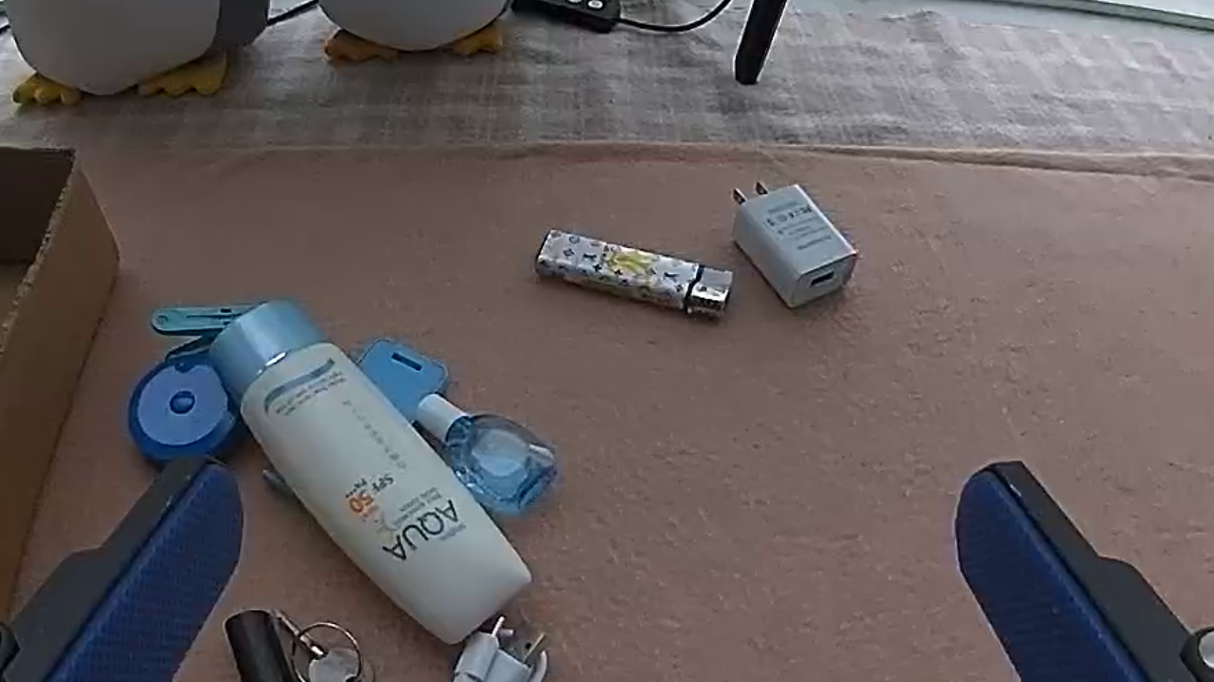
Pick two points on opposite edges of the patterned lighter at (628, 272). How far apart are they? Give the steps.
True span ≈ 8.3 cm
Edges: (539, 250), (729, 297)
Span in the image = √((729 - 539)² + (297 - 250)²) = 196 px
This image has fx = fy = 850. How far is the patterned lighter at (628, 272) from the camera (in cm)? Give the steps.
Distance from the camera = focal length × true span / span in the image = 850 × 8.3 / 196 = 36.0 cm
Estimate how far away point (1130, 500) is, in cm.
28.4
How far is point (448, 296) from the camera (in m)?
0.356
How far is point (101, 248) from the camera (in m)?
0.334
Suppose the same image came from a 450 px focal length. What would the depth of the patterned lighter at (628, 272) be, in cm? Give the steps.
Distance from the camera = focal length × true span / span in the image = 450 × 8.3 / 196 = 19.1 cm
